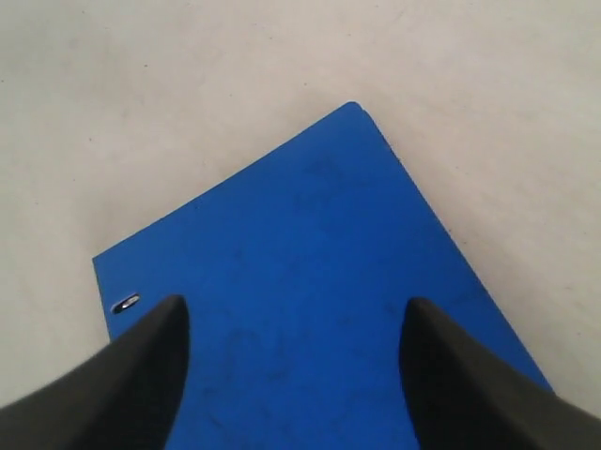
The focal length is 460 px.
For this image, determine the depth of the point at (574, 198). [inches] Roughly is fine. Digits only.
7
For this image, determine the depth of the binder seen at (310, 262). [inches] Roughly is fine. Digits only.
7
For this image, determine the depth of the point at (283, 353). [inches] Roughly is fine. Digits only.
7
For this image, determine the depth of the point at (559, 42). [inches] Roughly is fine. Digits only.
8
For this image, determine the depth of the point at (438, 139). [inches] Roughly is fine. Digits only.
8
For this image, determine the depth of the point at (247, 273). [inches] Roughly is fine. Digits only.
8
